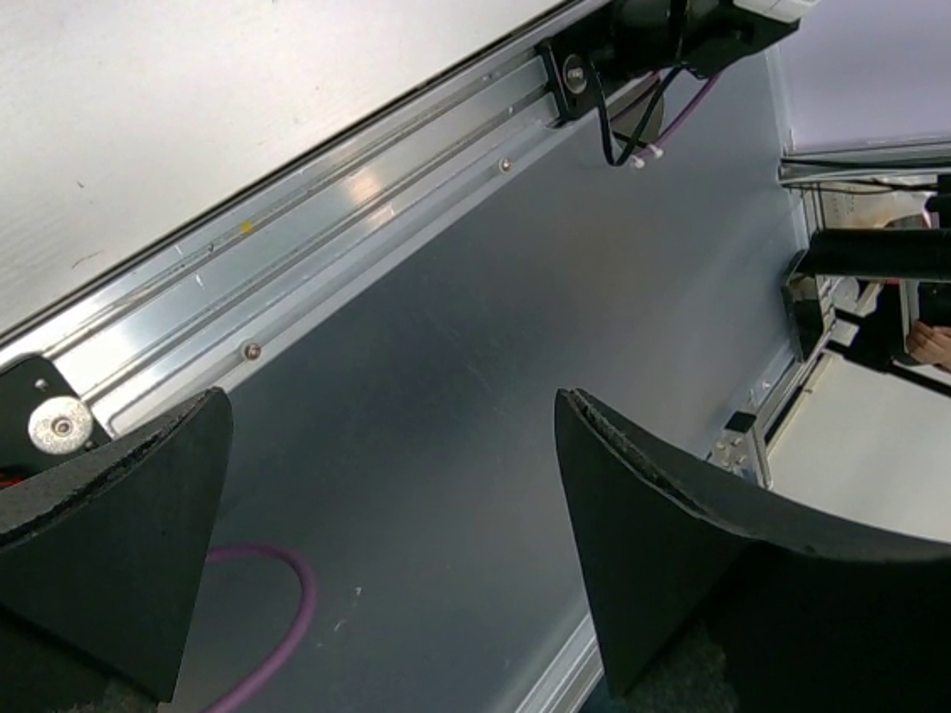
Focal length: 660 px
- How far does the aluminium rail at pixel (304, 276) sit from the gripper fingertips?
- Something like 27.4 cm.
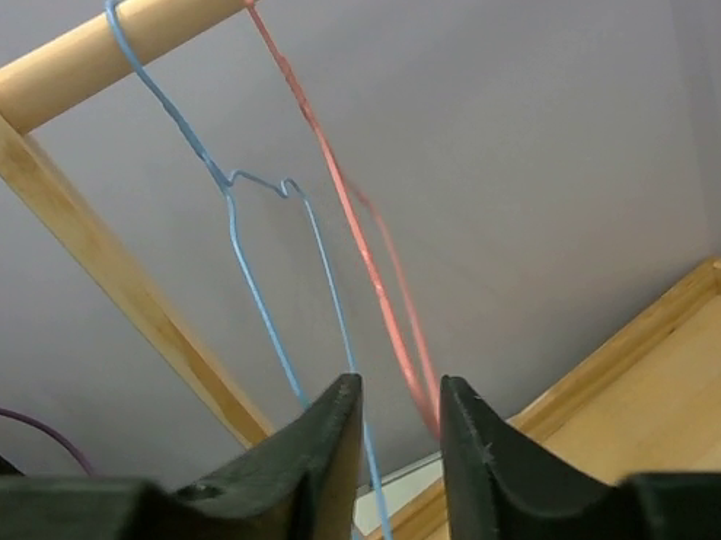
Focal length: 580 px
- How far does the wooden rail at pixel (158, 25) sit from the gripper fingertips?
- Something like 23.9 cm.
